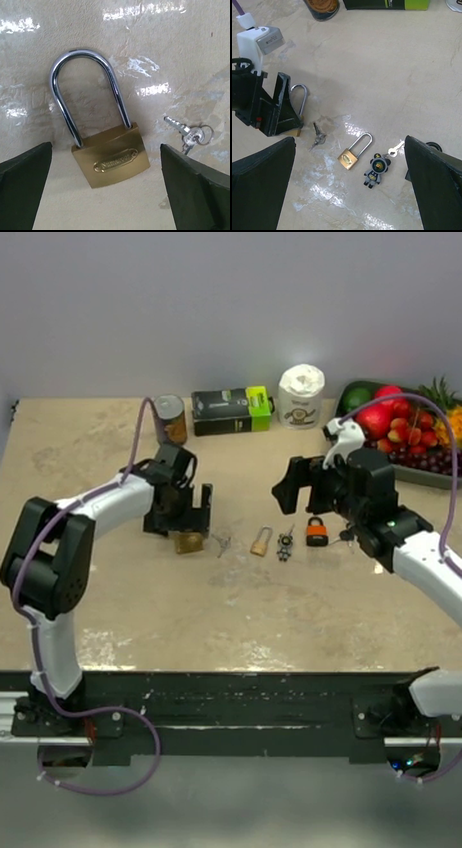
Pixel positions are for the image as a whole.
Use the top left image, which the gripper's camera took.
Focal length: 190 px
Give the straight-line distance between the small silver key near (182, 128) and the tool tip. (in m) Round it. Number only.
0.07
